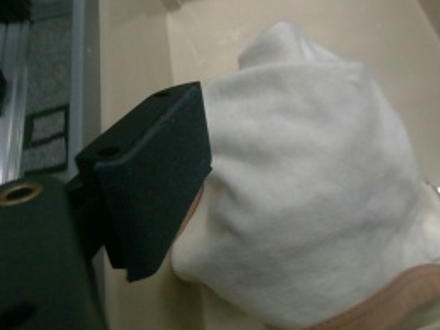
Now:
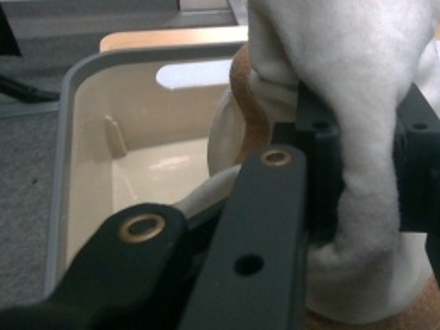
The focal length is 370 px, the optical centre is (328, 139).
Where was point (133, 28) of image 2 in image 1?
out of view
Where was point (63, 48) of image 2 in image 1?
out of view
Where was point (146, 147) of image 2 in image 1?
out of view
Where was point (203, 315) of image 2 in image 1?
on the gripper
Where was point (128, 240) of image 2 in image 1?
on the gripper
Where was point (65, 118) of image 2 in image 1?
out of view
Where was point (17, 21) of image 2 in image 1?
out of view
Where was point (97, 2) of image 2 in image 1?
out of view
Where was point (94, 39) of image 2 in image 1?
out of view
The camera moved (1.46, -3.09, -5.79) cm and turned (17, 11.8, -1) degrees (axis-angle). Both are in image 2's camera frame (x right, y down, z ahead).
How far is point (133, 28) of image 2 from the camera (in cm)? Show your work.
In image 1: out of view, so can't triangulate
Depth ≈ 157.8 cm
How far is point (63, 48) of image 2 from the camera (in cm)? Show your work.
In image 1: out of view, so can't triangulate
Depth ≈ 140.2 cm
